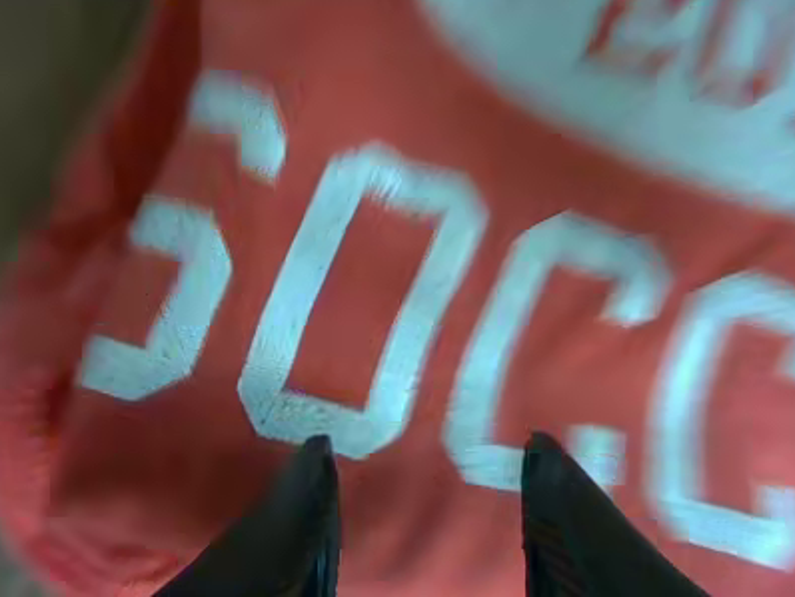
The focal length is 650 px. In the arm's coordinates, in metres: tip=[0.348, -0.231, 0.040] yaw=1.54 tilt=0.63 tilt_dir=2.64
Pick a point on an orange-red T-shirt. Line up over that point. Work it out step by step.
Orange-red T-shirt: pixel (550, 166)
Where the gripper would land: (392, 436)
Error right in the image ~ 0.031 m
Error up in the image ~ 0.051 m
Image right, in the arm's axes = (cos(yaw), sin(yaw)) = (cos(1.54), sin(1.54)) = (0.031, 1.000)
Image up, in the arm's axes = (-sin(yaw), cos(yaw)) = (-1.000, 0.031)
Move = error right * image right + error up * image up = 0.031 * (0.031, 1.000) + 0.051 * (-1.000, 0.031) = (-0.050, 0.033) m
New position = tip + move = (0.348, -0.231) + (-0.050, 0.033) = (0.298, -0.198) m
Length of the move = sqrt((-0.050)**2 + 0.033**2) = 0.060 m
Already lined up (within 0.02 m)? 0.060 >= 0.02, so no
